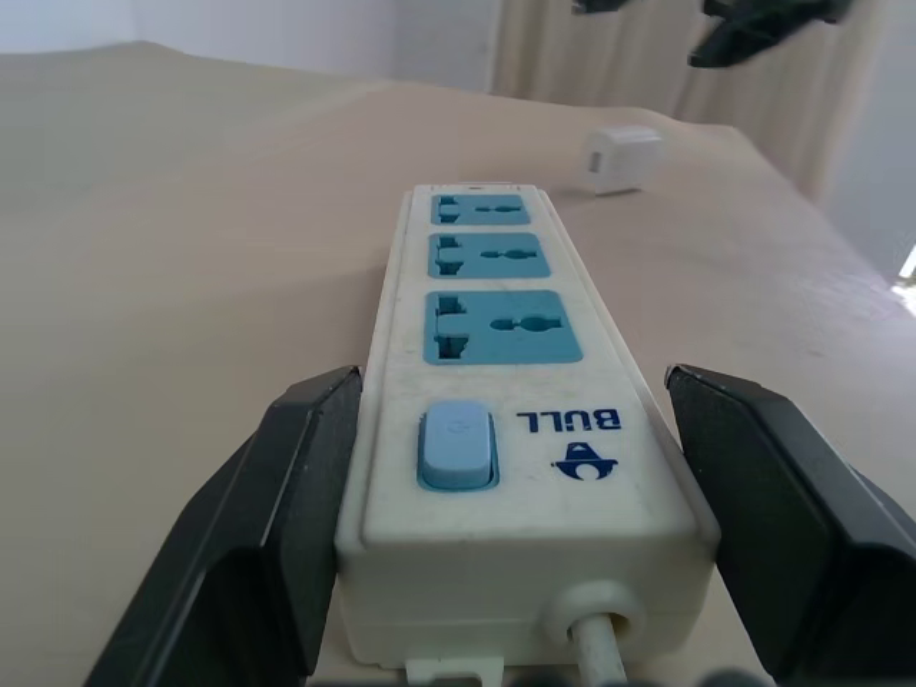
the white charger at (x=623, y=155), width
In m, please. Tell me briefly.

A grasp on the white charger at (x=623, y=155) requires a jaw opening of about 0.038 metres.

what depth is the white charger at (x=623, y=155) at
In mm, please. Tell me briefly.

The range from the camera to the white charger at (x=623, y=155) is 337 millimetres.

